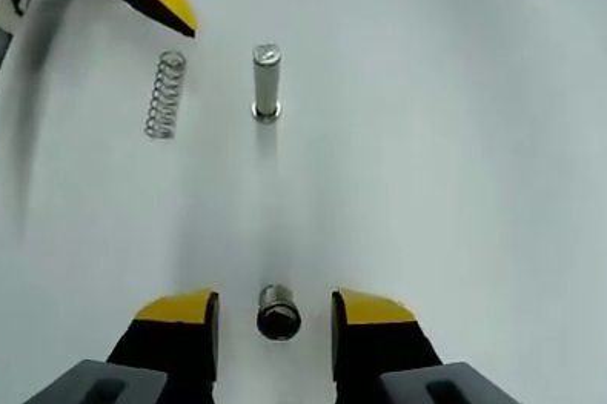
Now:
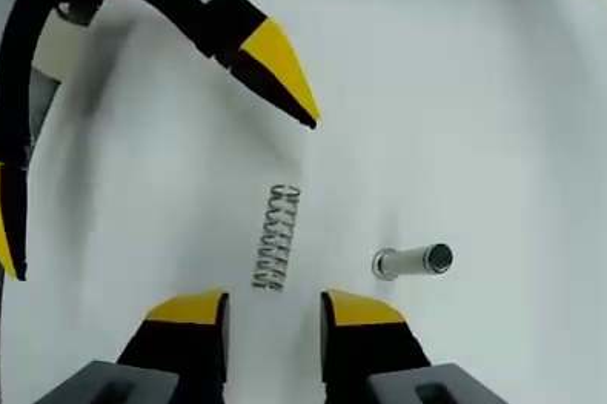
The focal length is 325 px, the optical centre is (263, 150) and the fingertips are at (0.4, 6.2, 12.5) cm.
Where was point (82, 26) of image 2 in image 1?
[29, 1]
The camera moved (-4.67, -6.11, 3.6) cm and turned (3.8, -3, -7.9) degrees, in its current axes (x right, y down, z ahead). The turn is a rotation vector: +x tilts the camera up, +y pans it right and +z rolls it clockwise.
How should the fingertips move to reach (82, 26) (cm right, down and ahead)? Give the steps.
In image 1: (29, 1)
Lens distortion: too large to triangulate
Depth by eye ≈ 21.7 cm
Right of the camera ≈ -14.5 cm
Down from the camera ≈ -9.8 cm
Offset = (right, down, depth) - fingertips = (-14.5, -9.8, 21.7) - (0.4, 6.2, 12.5) = (-14.9, -16.0, 9.2) cm
Between the fingers? no
